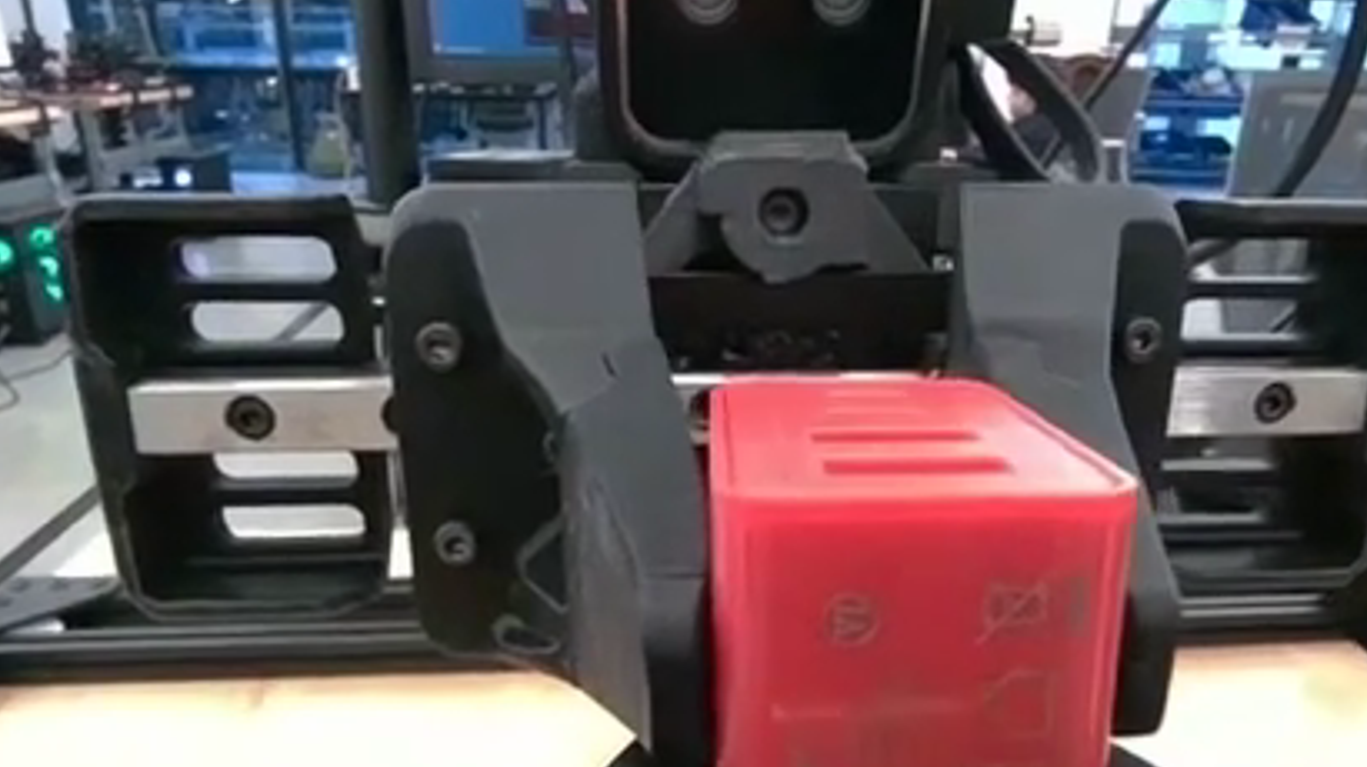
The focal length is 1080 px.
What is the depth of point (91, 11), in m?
4.498
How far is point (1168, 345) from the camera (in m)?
0.134
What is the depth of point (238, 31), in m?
4.644
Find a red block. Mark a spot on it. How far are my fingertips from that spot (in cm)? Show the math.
Where the fingertips would meet: at (852, 737), depth ~ 11.0 cm
Red block: at (925, 518), depth ~ 6.6 cm
Forward = object depth - fingertip depth = 6.6 - 11.0 = -4.4 cm
Right of the fingertips ~ 0.0 cm
Down from the fingertips ~ -2.1 cm
Straight-line distance = sqrt(forward**2 + right**2 + down**2) = sqrt((-4.4)**2 + 0.0**2 + (-2.1)**2) = 4.9 cm
